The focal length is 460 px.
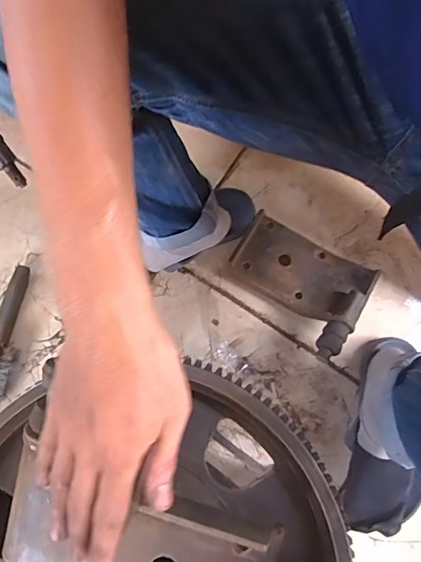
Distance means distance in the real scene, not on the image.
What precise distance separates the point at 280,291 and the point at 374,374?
0.173m

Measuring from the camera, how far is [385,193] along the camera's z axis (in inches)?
18.11

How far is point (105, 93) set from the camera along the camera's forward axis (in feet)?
0.792

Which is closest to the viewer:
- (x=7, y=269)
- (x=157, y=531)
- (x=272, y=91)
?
(x=157, y=531)

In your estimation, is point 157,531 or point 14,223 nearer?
point 157,531

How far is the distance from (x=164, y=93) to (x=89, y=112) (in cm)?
14.3

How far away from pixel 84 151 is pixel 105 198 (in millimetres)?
26

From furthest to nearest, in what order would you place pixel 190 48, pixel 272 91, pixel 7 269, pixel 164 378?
1. pixel 7 269
2. pixel 272 91
3. pixel 190 48
4. pixel 164 378

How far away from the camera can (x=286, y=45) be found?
1.266ft

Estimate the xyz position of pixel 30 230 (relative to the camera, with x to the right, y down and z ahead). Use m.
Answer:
(-0.295, -0.082, 0.745)

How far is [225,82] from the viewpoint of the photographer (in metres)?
0.376

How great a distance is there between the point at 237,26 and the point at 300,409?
1.643 feet

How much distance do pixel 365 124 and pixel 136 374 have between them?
31.4cm

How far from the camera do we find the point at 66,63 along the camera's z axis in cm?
23.4

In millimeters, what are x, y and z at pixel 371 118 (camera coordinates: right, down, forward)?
(145, -146, 428)

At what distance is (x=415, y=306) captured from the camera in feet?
2.263

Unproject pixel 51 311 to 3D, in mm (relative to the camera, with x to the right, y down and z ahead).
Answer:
(-251, 49, 713)

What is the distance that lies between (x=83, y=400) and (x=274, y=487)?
175mm

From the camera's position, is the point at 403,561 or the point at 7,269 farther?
the point at 7,269

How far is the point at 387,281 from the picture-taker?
703 millimetres

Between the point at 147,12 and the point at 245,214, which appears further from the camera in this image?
the point at 245,214

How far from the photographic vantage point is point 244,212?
70.5cm

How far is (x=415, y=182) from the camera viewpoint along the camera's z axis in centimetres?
42.5
